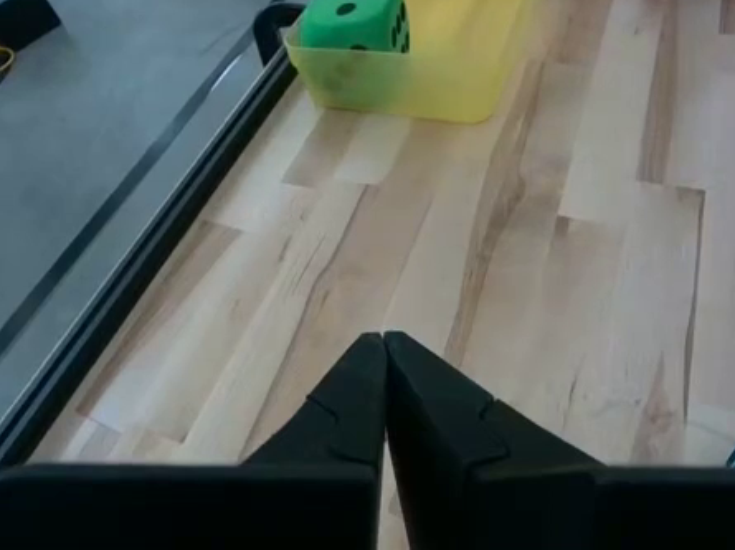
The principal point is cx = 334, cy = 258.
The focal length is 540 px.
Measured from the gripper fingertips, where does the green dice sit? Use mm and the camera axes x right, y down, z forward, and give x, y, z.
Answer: (5, -210, 316)
